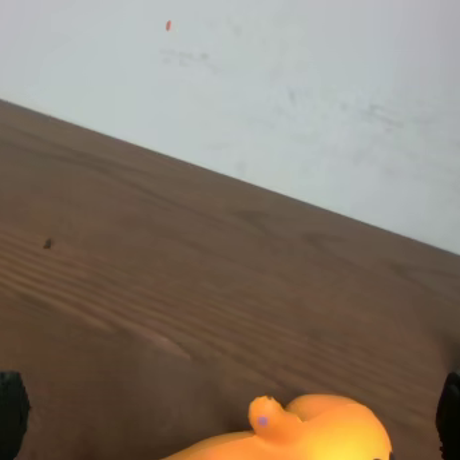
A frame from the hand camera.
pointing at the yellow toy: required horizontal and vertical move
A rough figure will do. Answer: Right by 0.05 m; down by 0.11 m.
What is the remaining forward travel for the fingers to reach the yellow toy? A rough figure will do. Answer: 0.08 m.
